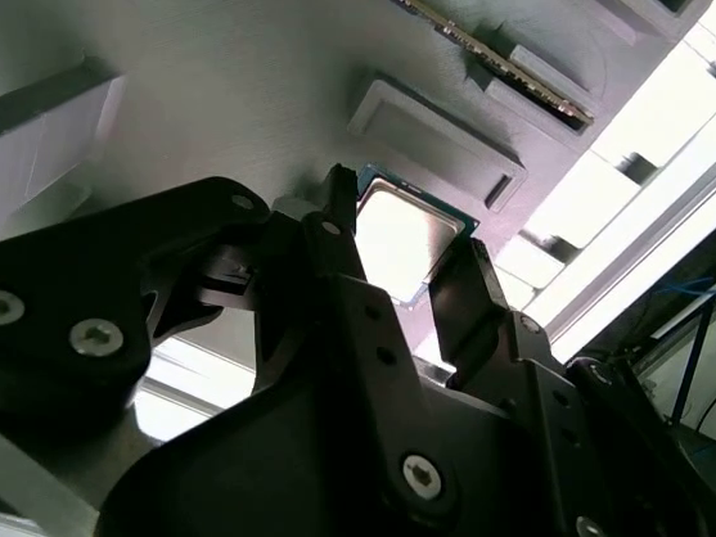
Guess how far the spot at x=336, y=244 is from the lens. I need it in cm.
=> 10.8
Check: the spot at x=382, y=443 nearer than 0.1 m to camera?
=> Yes
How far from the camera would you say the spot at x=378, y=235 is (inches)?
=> 5.8
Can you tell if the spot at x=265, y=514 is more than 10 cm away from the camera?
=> No
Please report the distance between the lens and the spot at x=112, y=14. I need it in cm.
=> 15.0
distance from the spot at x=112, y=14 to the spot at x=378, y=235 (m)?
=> 0.103
